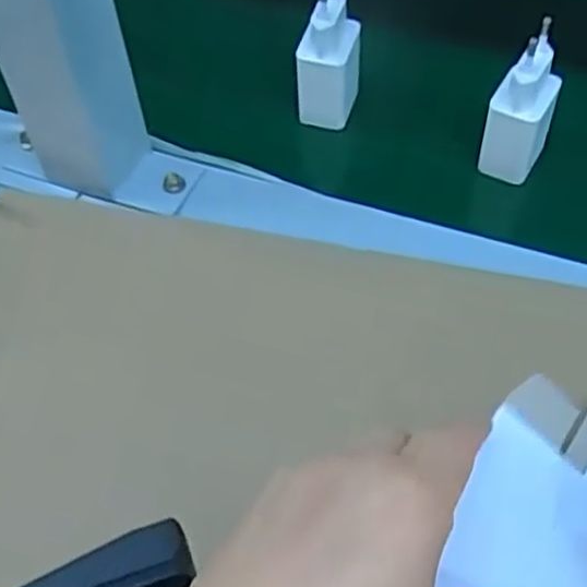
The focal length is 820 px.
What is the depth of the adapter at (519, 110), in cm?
42.1
